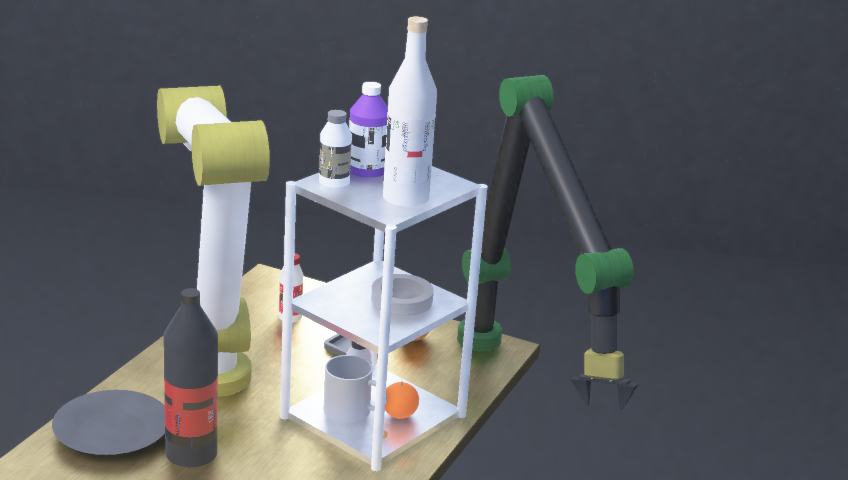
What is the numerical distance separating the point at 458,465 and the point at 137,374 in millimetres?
1591

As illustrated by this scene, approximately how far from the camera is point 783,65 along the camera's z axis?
16.602 ft

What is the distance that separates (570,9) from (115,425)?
2.963m

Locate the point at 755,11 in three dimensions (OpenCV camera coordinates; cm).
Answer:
(115.0, -79.3, 498.4)

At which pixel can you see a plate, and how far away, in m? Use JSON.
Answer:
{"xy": [110, 422], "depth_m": 2.512}

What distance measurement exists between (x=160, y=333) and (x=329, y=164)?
240.7cm

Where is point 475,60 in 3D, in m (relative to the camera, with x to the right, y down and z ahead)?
(0.184, -0.643, 5.145)

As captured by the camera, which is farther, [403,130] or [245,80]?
[245,80]

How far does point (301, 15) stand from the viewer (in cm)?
512.4

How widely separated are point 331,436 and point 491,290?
470 mm

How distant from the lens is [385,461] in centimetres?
246.6

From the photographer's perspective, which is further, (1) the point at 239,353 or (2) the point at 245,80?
(2) the point at 245,80

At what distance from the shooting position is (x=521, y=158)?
259.8cm

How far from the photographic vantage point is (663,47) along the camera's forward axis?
16.625 ft

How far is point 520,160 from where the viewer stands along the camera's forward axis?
260.0 cm

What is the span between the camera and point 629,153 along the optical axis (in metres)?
5.253

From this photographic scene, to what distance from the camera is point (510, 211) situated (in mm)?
2677
